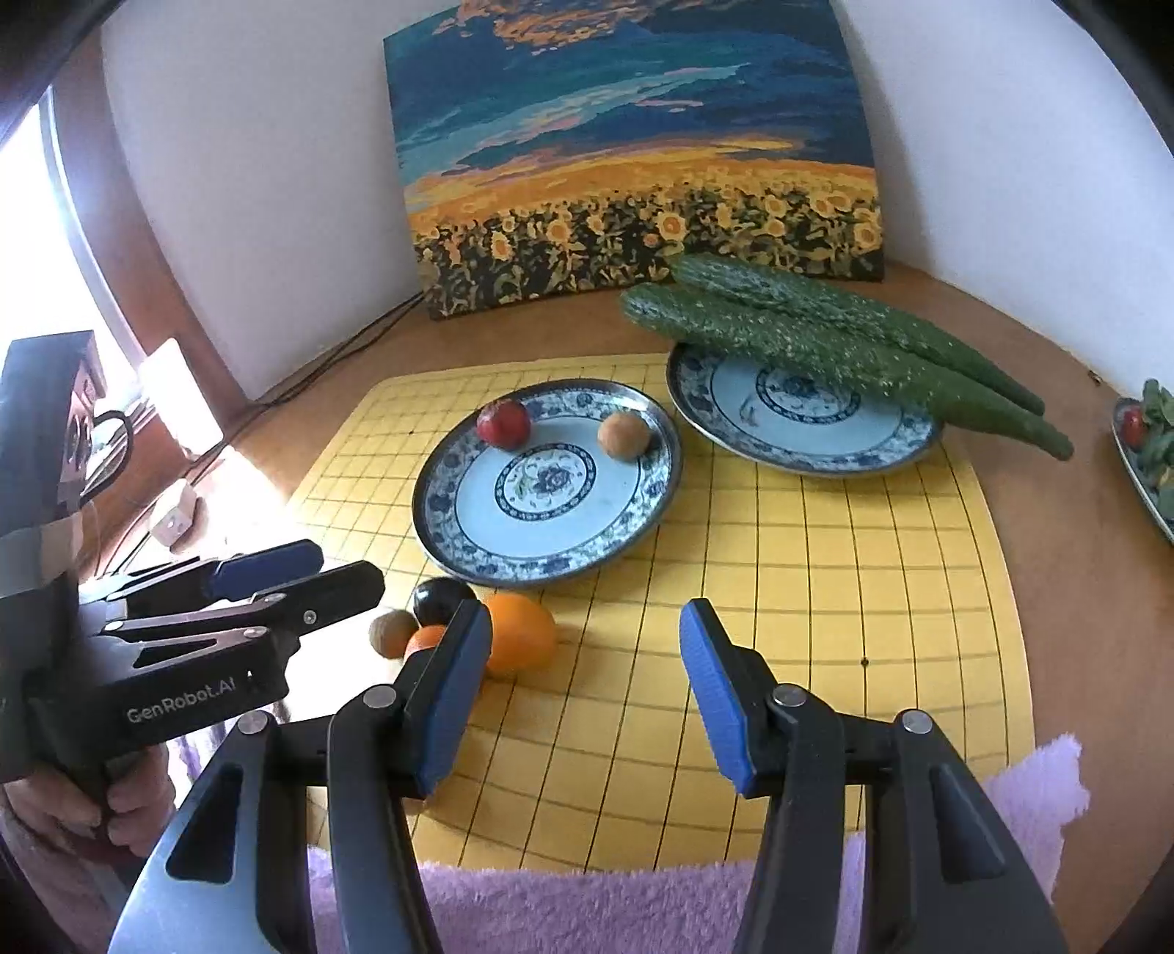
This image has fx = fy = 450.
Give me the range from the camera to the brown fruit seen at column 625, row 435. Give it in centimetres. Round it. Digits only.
23
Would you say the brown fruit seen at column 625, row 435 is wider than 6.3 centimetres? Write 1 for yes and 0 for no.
0
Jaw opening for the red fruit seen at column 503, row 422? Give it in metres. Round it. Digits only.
0.03
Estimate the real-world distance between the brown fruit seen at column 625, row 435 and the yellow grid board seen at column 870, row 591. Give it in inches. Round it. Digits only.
6
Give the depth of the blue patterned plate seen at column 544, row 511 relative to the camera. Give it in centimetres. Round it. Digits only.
23
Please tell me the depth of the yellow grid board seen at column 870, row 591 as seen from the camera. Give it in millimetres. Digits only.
164
